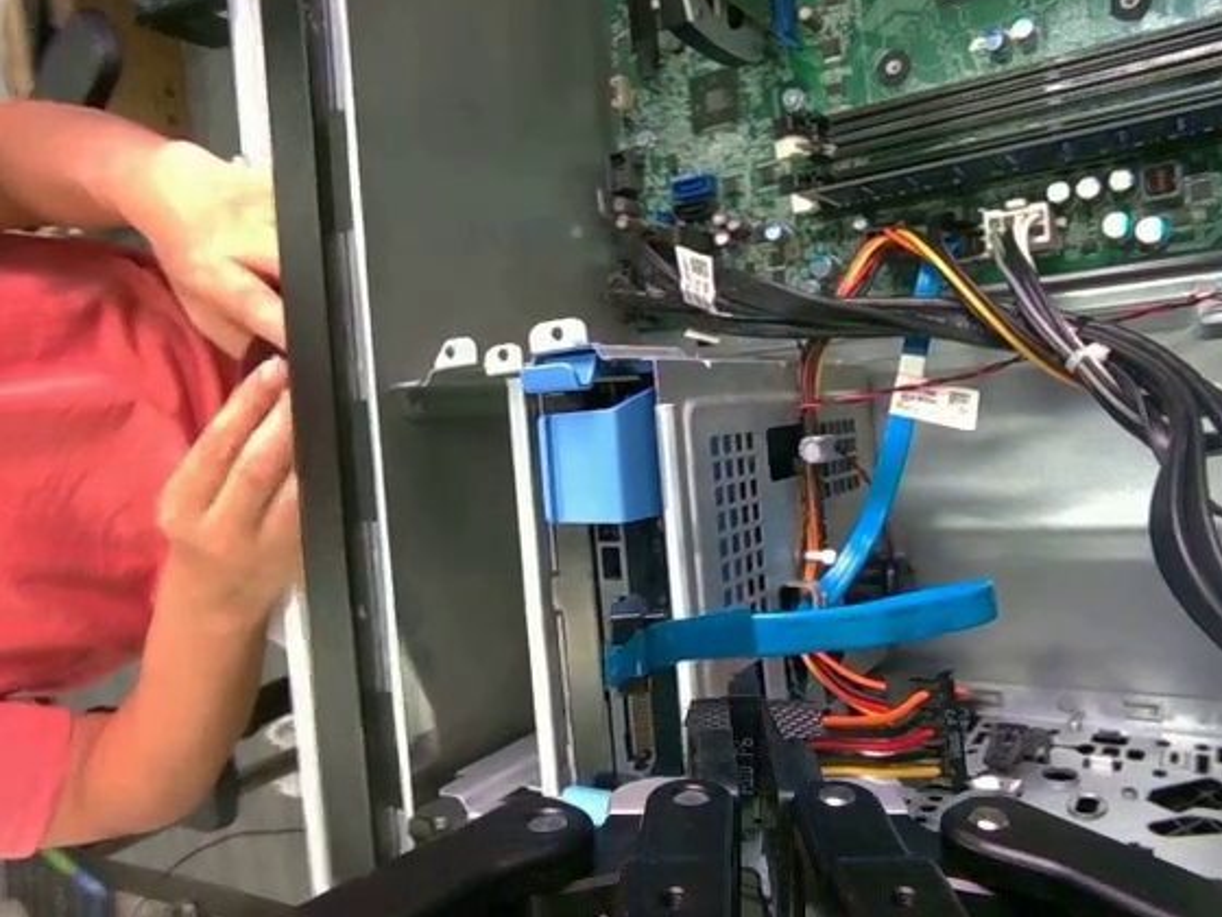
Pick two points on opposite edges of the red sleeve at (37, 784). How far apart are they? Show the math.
Real size ≈ 9.2 cm
Endpoints: (37, 706), (37, 850)
Apparent size = 850 − 706 = 144 px
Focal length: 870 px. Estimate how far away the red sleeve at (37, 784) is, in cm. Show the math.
Depth = focal length × real size / apparent size = 870 × 9.2 / 144 = 55.6 cm
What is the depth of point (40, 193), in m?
0.590
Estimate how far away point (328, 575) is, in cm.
22.7
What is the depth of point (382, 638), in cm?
22.7
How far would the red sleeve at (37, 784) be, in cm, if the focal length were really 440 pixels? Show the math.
Depth = focal length × real size / apparent size = 440 × 9.2 / 144 = 28.1 cm
